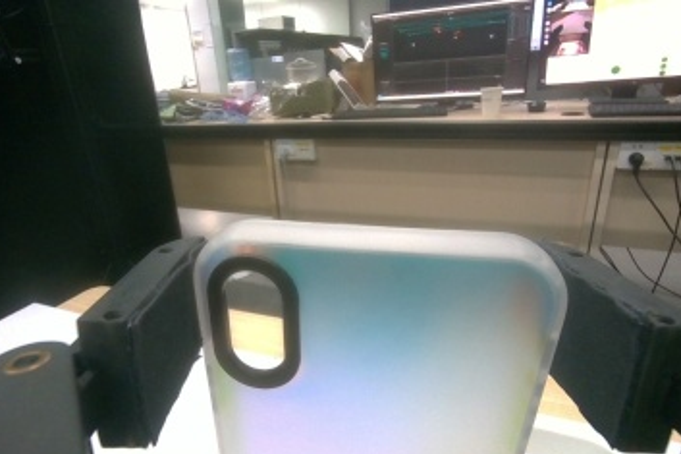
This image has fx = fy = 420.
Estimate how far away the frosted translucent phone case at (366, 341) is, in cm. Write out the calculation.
True span ~ 6.7 cm
Endpoints: (205, 341), (556, 341)
Apparent span = 556 - 205 = 351 px
Depth = focal length * true span / apparent span = 420 * 6.7 / 351 = 8.0 cm
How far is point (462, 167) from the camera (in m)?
1.519
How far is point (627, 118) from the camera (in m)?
1.189
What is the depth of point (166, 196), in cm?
145.4
